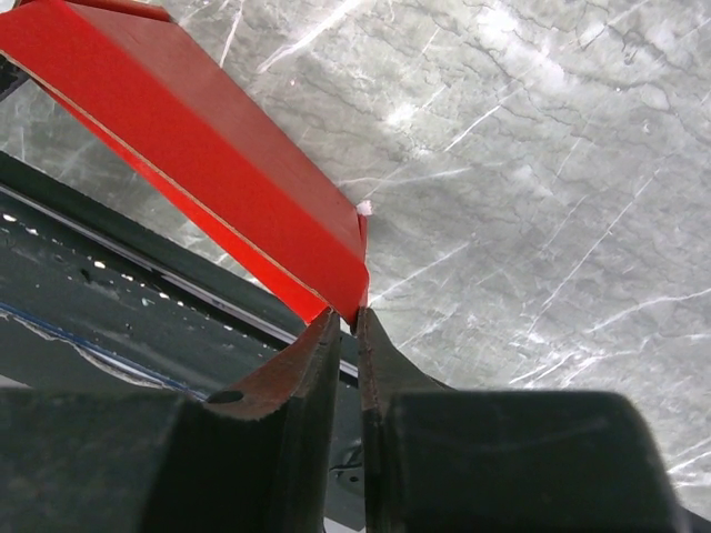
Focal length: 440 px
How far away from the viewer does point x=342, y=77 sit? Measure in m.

0.198 m

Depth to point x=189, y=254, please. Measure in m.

0.245 m

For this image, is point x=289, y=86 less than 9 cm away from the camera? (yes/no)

no

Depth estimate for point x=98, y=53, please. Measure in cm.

12.2 cm

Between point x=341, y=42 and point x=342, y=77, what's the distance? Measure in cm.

1.4 cm

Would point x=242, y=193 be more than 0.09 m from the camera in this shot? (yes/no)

yes

